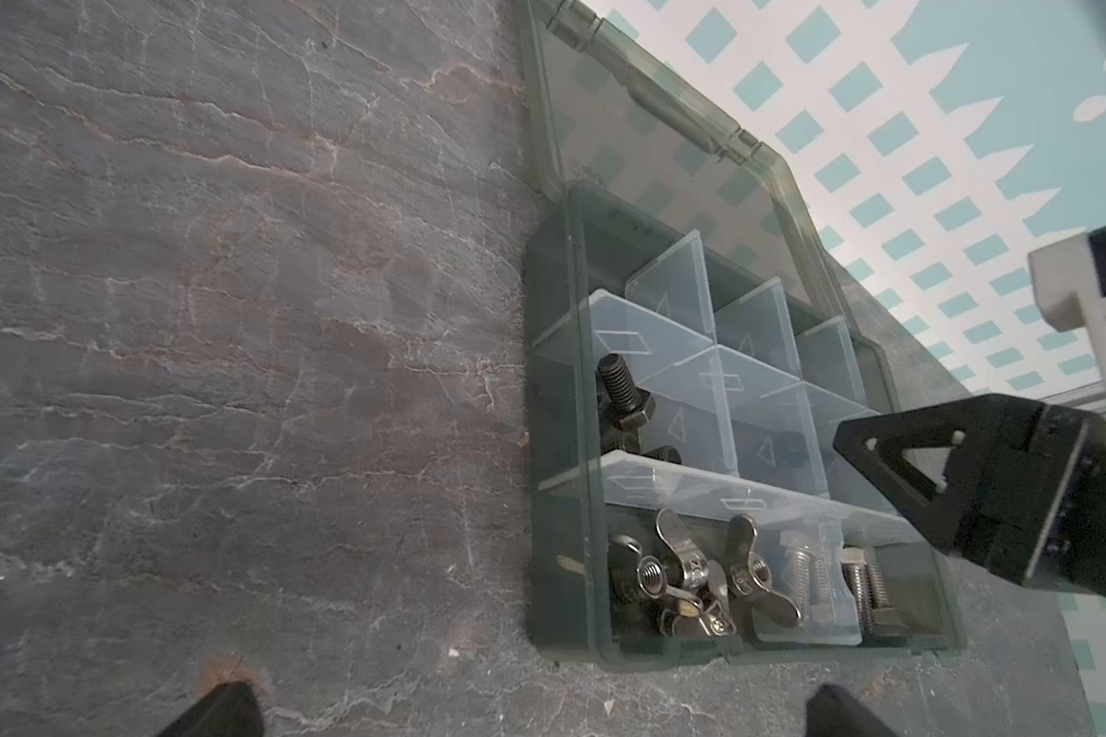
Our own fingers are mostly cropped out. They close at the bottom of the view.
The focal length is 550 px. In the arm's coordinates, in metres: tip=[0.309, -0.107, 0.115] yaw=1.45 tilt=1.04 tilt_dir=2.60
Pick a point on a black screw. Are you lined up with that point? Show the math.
Black screw: at (621, 398)
Spot straight below the gripper: (324, 704)
Gap right in the image ≈ 0.117 m
Gap up in the image ≈ 0.122 m
Image right, in the arm's axes = (cos(yaw), sin(yaw)) = (cos(1.45), sin(1.45)) = (0.121, 0.993)
Image up, in the arm's axes = (-sin(yaw), cos(yaw)) = (-0.993, 0.121)
Move = gap right × image right + gap up × image up = 0.117 × (0.121, 0.993) + 0.122 × (-0.993, 0.121) = (-0.107, 0.131) m
Goal = tip + move = (0.309, -0.107) + (-0.107, 0.131) = (0.202, 0.024) m
Distance to move = √((-0.107)² + 0.131²) = 0.169 m
Lined up (within 0.02 m)? 0.169 ≥ 0.02, so no
